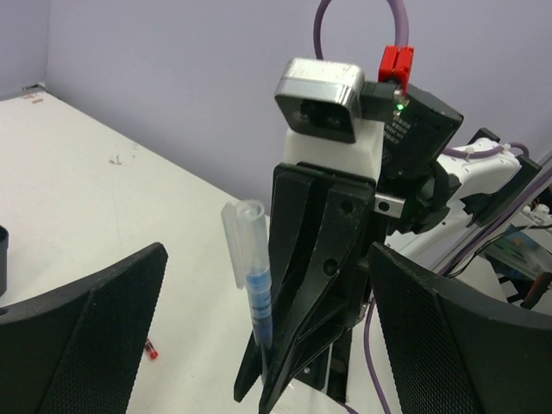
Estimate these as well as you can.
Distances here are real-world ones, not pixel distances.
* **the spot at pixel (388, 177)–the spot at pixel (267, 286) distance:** 6.3 in
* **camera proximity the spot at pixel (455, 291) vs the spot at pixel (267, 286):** The spot at pixel (455, 291)
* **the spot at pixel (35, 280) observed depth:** 17.5 in
